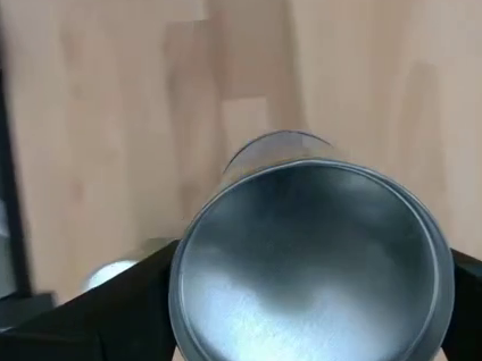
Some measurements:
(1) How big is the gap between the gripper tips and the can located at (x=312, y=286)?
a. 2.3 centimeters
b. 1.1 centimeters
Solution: a. 2.3 centimeters
